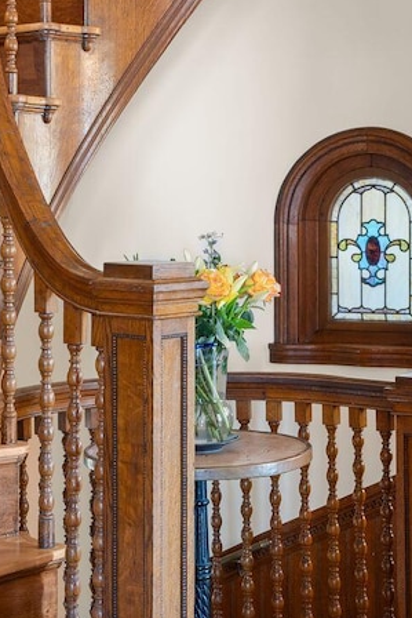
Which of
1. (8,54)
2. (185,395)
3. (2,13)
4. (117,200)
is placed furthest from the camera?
(117,200)

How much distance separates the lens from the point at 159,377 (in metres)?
2.22

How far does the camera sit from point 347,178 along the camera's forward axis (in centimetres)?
517

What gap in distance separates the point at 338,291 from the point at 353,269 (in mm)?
114

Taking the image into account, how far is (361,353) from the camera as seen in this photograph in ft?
16.6

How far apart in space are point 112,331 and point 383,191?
3.04 m

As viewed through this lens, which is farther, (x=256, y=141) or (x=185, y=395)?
(x=256, y=141)

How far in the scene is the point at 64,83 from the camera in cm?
345

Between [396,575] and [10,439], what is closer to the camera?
[10,439]

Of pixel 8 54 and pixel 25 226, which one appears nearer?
pixel 25 226

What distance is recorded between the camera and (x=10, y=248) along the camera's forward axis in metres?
2.61

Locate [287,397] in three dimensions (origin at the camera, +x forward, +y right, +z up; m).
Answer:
(3.72, 0.24, -0.26)

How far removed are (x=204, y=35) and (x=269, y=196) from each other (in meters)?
0.73

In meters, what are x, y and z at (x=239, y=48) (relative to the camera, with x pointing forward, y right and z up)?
(5.11, 0.14, 1.09)

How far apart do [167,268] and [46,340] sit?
0.36 metres

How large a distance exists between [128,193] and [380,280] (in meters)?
1.12

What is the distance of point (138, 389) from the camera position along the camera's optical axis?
223 centimetres

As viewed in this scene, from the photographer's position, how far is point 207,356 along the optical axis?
3.17 m

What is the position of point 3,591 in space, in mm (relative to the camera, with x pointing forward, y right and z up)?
(2421, -391, -540)

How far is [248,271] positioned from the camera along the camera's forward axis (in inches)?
133

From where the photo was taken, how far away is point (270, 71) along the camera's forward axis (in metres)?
5.14

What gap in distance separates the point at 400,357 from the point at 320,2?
1.50 m

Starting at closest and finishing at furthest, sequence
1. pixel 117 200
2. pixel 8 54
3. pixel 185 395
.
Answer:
pixel 185 395 → pixel 8 54 → pixel 117 200
